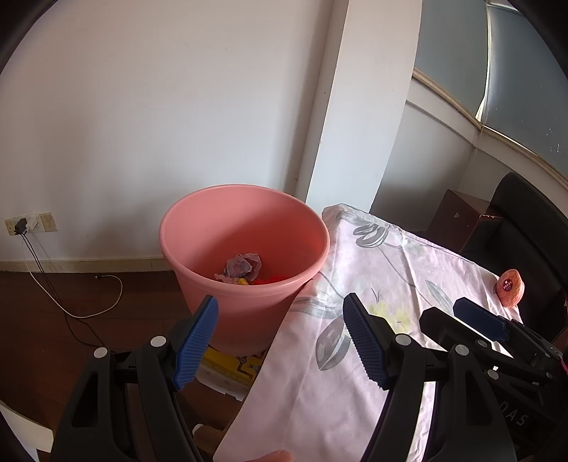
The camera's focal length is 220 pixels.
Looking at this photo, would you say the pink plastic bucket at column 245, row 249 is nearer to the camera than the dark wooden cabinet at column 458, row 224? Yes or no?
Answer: Yes
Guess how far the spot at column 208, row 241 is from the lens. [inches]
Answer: About 15.0 in.
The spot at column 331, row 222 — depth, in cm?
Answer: It's 38.2 cm away.
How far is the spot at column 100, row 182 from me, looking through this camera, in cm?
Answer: 52.1 cm or so.
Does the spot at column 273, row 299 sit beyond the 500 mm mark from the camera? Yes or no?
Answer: No
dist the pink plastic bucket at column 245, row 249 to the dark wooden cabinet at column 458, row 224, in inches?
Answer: About 29.4 in.
